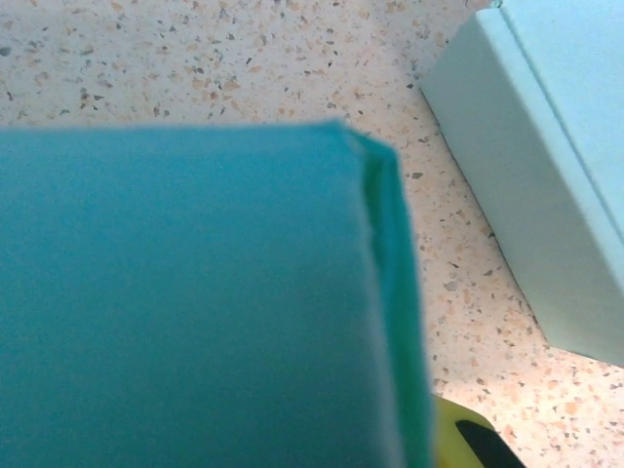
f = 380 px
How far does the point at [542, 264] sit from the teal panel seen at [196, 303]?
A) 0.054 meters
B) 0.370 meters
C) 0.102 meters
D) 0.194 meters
C
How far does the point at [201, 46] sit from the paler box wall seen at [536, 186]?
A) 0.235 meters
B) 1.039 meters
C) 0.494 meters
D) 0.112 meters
D
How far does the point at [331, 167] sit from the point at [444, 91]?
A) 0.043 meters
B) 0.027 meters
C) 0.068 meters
A
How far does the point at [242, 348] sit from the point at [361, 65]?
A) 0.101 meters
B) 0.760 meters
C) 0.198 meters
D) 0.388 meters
A
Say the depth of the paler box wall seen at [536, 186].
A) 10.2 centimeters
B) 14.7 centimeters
A
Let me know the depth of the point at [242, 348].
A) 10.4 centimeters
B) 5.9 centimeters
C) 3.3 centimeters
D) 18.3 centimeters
A
